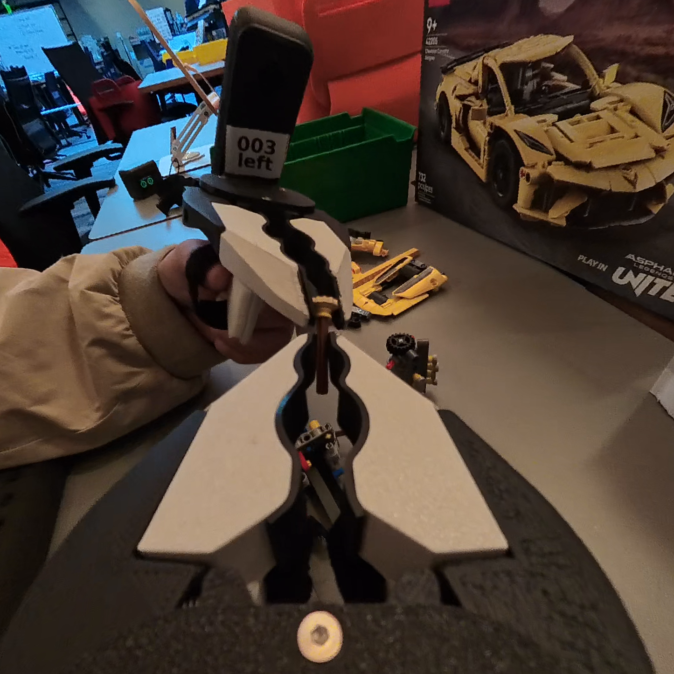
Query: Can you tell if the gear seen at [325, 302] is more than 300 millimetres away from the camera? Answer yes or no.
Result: No.
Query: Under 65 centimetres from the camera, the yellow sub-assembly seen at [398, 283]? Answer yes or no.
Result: Yes.
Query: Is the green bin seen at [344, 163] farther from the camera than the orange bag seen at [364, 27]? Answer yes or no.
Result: No.
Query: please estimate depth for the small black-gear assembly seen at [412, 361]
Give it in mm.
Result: 268 millimetres.
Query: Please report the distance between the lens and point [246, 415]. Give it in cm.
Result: 9.1 centimetres.
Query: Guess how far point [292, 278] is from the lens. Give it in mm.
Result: 152 millimetres.
